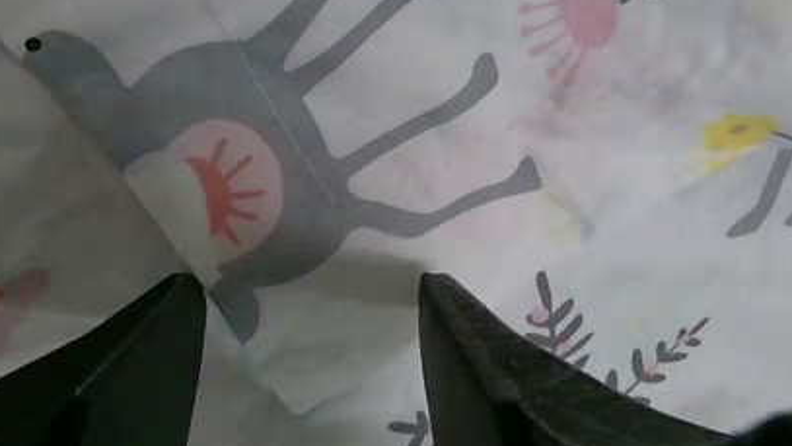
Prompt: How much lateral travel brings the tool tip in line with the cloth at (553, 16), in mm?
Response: It's 46 millimeters to the right.

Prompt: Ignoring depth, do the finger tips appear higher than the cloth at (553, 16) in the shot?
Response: No.

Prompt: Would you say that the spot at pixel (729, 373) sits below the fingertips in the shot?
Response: Yes.

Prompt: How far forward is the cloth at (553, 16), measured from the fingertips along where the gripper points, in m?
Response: 0.033 meters.

